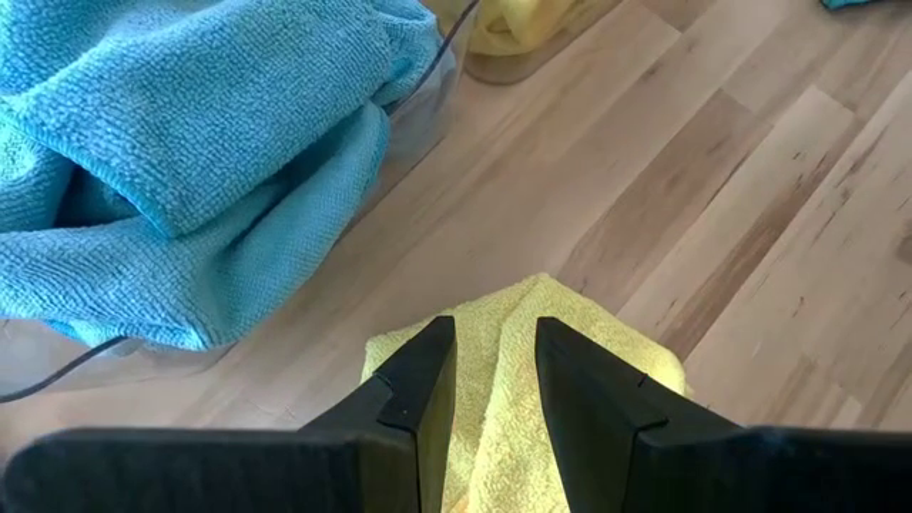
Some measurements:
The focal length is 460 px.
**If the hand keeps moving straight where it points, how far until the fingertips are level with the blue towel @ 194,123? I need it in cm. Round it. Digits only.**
5

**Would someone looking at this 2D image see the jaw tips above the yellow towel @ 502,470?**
yes

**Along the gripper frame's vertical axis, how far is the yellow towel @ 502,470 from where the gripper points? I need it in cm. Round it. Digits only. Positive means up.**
-11

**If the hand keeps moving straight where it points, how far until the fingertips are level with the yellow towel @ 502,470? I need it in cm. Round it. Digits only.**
7

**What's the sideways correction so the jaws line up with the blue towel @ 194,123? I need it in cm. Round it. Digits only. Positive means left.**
+9

